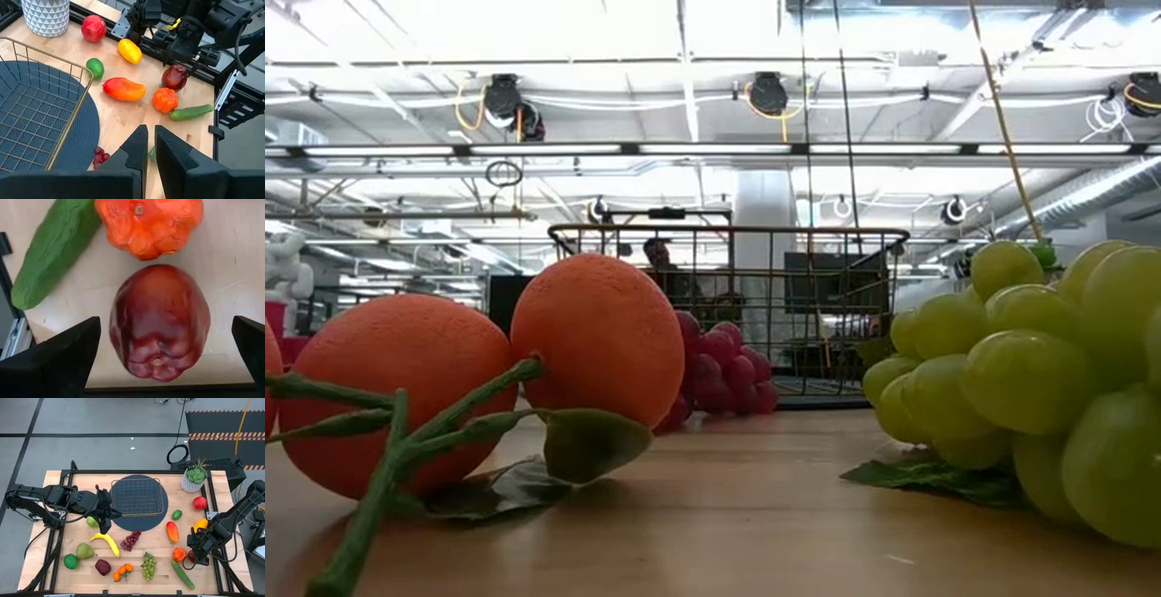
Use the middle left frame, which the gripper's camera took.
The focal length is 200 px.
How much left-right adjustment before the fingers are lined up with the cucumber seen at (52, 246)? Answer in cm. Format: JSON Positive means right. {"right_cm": -9.5}
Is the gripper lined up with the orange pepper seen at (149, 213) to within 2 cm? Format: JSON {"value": false}
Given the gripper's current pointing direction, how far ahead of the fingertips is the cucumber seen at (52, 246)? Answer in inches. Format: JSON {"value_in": 3.1}
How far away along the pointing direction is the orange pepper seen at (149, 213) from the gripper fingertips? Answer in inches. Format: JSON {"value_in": 1.3}
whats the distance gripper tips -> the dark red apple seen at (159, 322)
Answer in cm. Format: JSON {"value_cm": 0.4}
